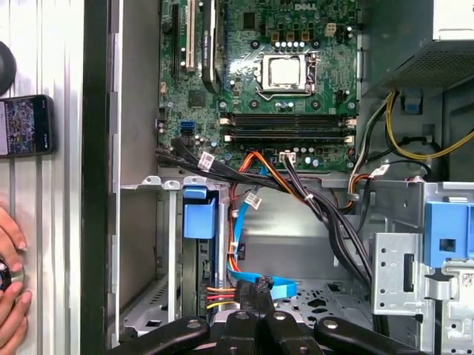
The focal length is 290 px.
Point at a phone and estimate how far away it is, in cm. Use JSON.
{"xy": [27, 134], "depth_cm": 38.8}
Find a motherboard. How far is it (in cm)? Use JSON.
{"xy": [259, 73], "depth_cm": 36.2}
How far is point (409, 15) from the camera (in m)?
0.249
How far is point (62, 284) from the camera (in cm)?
39.9
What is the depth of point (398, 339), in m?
0.243
